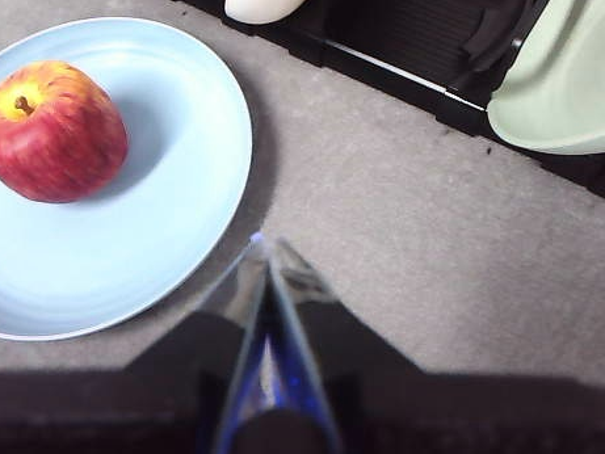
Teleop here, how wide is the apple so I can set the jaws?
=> 0.075 meters
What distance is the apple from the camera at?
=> 0.287 meters
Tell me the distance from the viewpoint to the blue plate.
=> 0.322 meters
